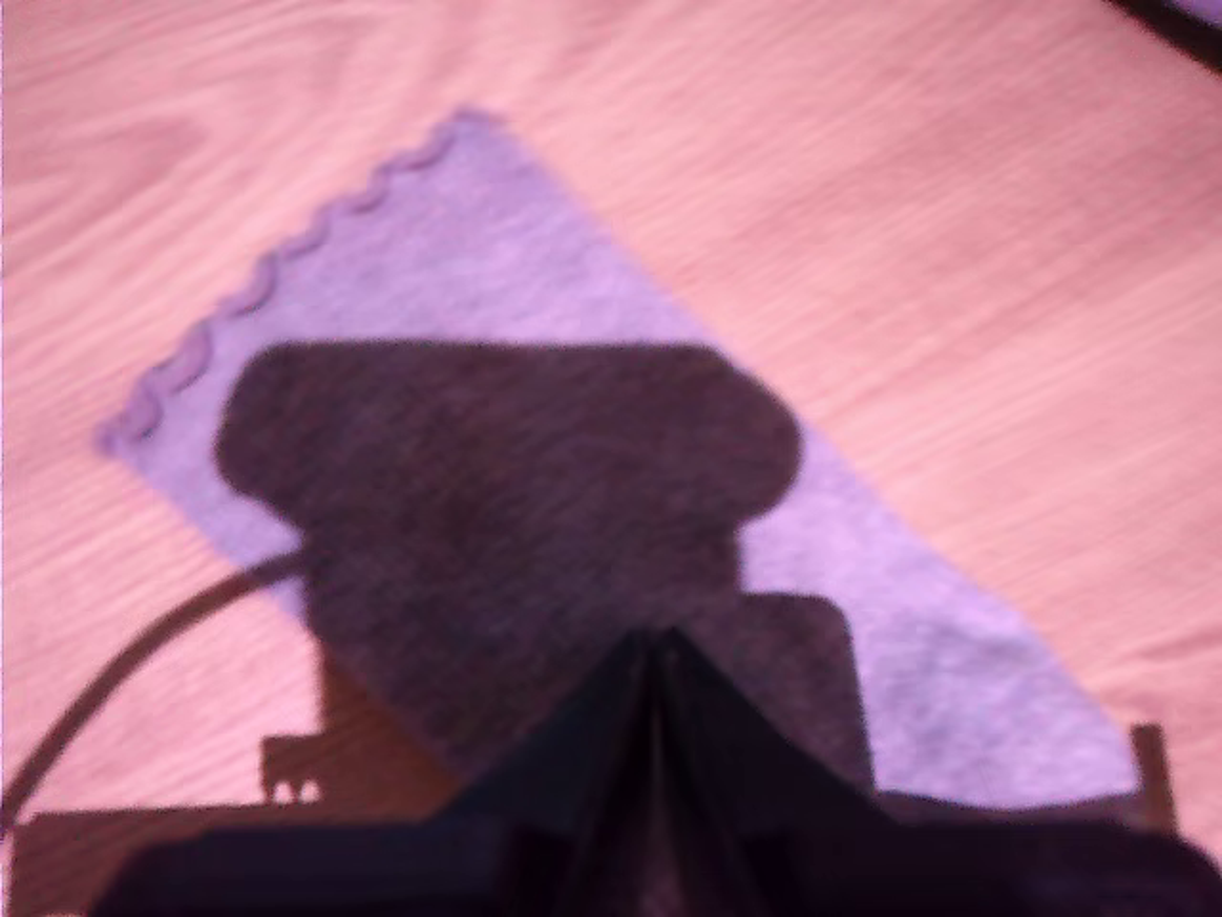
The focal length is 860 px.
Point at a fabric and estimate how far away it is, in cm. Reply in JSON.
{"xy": [464, 249], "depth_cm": 15.3}
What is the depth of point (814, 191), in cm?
16.3
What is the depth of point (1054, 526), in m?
0.15
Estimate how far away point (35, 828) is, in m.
0.13
